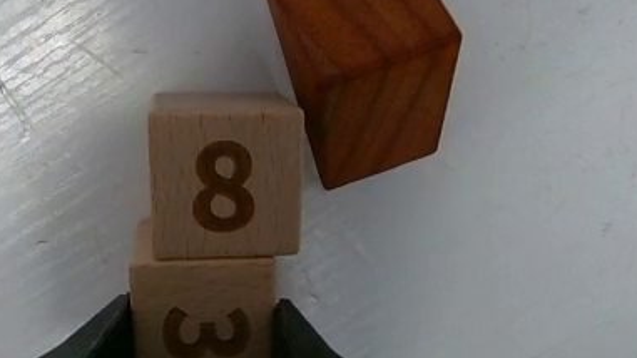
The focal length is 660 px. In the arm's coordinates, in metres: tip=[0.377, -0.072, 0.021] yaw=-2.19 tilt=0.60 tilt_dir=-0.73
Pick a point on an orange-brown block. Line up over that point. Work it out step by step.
Orange-brown block: at (355, 35)
Spot straight below the gripper: (202, 309)
Gap right in the picture ≈ 0.030 m
Gap up in the picture ≈ 0.059 m
Picture right, in the arm's axes = (cos(yaw), sin(yaw)) = (cos(-2.19), sin(-2.19)) = (-0.580, -0.814)
Picture up, in the arm's axes = (-sin(yaw), cos(yaw)) = (0.814, -0.580)
Move = gap right * picture right + gap up * picture up = 0.030 * (-0.580, -0.814) + 0.059 * (0.814, -0.580) = (0.031, -0.059) m
Goal = tip + move = (0.377, -0.072) + (0.031, -0.059) = (0.408, -0.131) m
Length of the move = sqrt(0.031^2 + (-0.059)^2) = 0.067 m
Lined up to begin with (within 0.02 m)? 0.067 >= 0.02, so no
